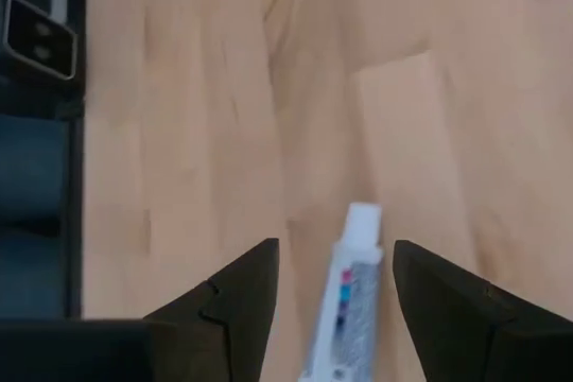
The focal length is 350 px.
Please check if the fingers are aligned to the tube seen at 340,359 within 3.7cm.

No.

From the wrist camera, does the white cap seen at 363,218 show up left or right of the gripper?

Right.

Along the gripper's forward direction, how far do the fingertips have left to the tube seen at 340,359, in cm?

3cm.

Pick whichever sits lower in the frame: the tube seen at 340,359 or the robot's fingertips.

The tube seen at 340,359.

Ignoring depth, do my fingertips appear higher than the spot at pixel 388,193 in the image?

No.

